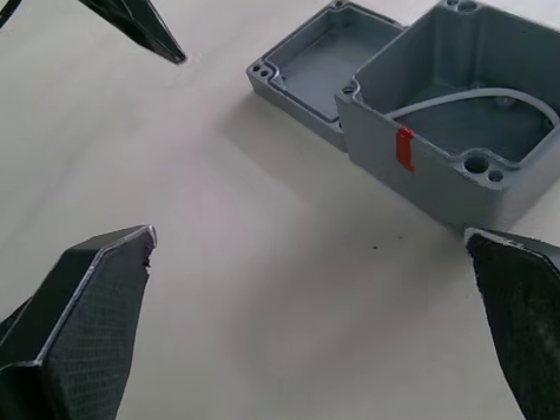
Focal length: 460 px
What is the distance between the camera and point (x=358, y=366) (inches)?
6.3
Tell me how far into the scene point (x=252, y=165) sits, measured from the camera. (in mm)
227
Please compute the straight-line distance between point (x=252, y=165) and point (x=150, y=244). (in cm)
12.6
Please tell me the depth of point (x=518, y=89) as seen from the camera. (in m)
0.195
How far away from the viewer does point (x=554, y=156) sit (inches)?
6.0
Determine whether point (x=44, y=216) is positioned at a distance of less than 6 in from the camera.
No.
